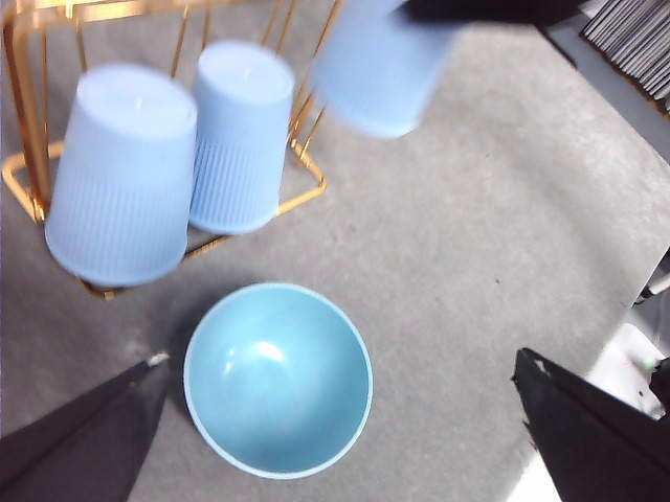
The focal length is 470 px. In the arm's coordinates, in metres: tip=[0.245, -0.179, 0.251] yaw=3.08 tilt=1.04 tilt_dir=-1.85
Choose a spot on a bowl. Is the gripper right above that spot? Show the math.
Bowl: pixel (277, 371)
Where the gripper would land: below the image
Gap right in the image ≈ 0.026 m
Gap up in the image ≈ 0.087 m
Image right, in the arm's axes = (cos(yaw), sin(yaw)) = (cos(3.08), sin(3.08)) = (-0.998, 0.062)
Image up, in the arm's axes = (-sin(yaw), cos(yaw)) = (-0.062, -0.998)
Move = gap right × image right + gap up × image up = 0.026 × (-0.998, 0.062) + 0.087 × (-0.062, -0.998) = (-0.031, -0.085) m
New position = tip + move = (0.245, -0.179) + (-0.031, -0.085) = (0.214, -0.264) m
Length of the move = √((-0.031)² + (-0.085)²) = 0.090 m
Lined up (within 0.02 m)? 0.090 ≥ 0.02, so no
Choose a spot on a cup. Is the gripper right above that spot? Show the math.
Cup: pixel (117, 222)
Where the gripper would land: below the image
Gap right in the image ≈ -0.089 m
Gap up in the image ≈ 0.120 m
Image right, in the arm's axes = (cos(yaw), sin(yaw)) = (cos(3.08), sin(3.08)) = (-0.998, 0.062)
Image up, in the arm's axes = (-sin(yaw), cos(yaw)) = (-0.062, -0.998)
Move = gap right × image right + gap up × image up = -0.089 × (-0.998, 0.062) + 0.120 × (-0.062, -0.998) = (0.081, -0.125) m
New position = tip + move = (0.245, -0.179) + (0.081, -0.125) = (0.326, -0.304) m
Length of the move = √(0.081² + (-0.125)²) = 0.149 m
Lined up (within 0.02 m)? 0.149 ≥ 0.02, so no
